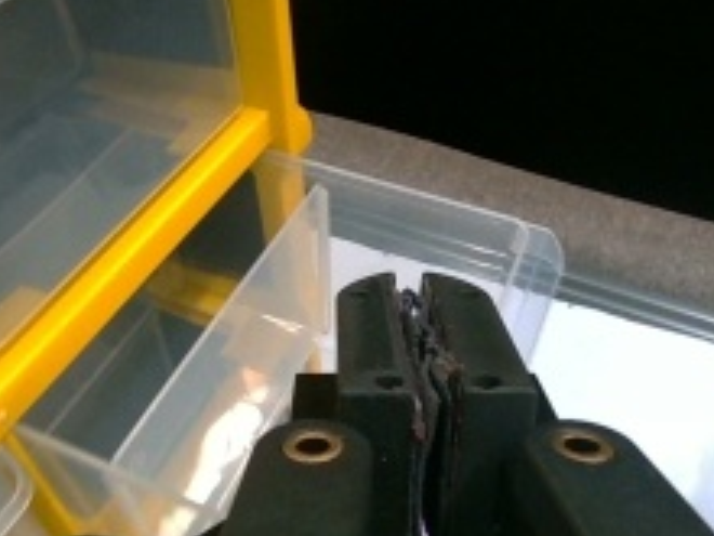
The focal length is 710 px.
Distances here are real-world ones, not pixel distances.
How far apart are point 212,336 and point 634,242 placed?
127.6 centimetres

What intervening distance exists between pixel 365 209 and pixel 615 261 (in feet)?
3.829

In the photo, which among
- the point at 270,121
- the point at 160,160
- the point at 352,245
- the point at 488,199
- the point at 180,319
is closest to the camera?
the point at 160,160

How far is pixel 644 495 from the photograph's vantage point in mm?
64

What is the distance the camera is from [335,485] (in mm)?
65

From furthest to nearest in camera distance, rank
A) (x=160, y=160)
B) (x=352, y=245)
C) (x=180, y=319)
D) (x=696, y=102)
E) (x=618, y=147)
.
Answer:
(x=618, y=147) → (x=696, y=102) → (x=180, y=319) → (x=352, y=245) → (x=160, y=160)

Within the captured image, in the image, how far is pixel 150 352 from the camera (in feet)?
1.006

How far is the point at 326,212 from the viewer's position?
23.4 centimetres

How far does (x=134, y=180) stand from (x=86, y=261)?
0.027 m

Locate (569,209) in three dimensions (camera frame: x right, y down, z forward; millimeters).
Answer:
(414, -112, 1396)

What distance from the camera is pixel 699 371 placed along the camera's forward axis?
16.12 inches

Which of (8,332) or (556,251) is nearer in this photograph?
(8,332)

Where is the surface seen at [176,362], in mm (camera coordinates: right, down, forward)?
(-81, 42, 312)

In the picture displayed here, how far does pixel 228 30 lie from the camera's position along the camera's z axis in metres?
0.207

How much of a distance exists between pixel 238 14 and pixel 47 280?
95 mm

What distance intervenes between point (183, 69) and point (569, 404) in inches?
11.50

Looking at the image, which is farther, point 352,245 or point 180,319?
point 180,319

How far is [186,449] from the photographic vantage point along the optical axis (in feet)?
0.634

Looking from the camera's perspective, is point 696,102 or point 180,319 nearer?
point 180,319

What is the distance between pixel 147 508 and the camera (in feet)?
0.520

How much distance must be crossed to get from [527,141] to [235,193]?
116.9 cm

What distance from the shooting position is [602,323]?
1.436 ft

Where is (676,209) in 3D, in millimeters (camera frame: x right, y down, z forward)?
(587, -106, 1316)
